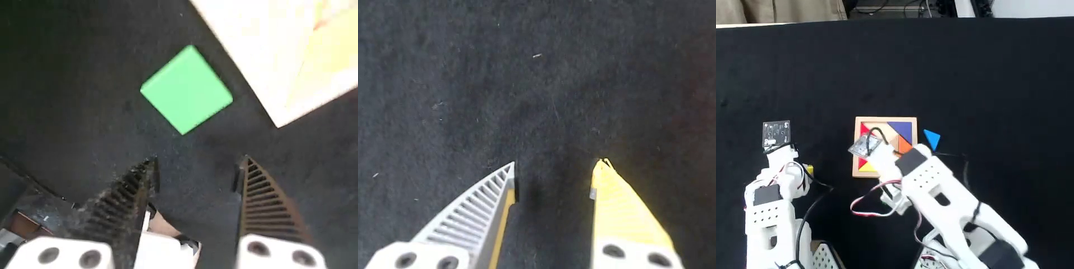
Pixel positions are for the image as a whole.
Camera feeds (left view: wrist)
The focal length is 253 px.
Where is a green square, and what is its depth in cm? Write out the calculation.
Pixel: (186, 89)
Edge pixels: (164, 65), (208, 118)
Span in the image = sqrt((208 - 164)^2 + (118 - 65)^2) = 69 px
Physical span ≈ 3.8 cm
Depth = focal length * physical span / span in the image = 253 * 3.8 / 69 = 13.9 cm
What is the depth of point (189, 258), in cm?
21.1
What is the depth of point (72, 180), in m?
0.183
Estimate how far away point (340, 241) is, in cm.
20.6
